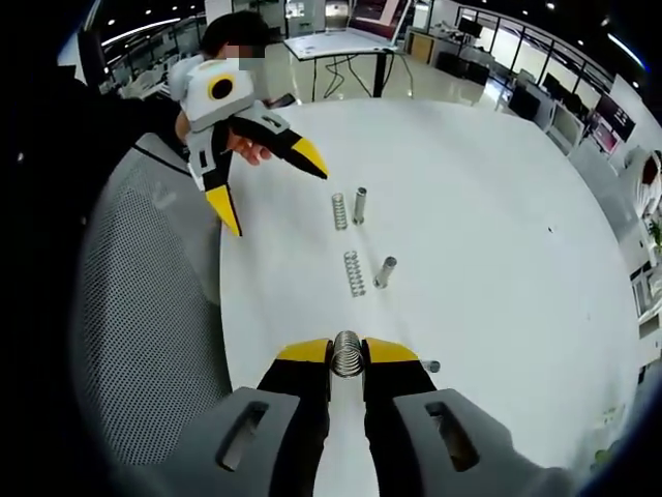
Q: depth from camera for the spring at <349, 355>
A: roughly 10 cm
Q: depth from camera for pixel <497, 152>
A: roughly 41 cm
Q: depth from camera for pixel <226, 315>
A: roughly 23 cm
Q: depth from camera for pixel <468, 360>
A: roughly 20 cm
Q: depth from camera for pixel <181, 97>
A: roughly 14 cm
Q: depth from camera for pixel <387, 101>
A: roughly 49 cm
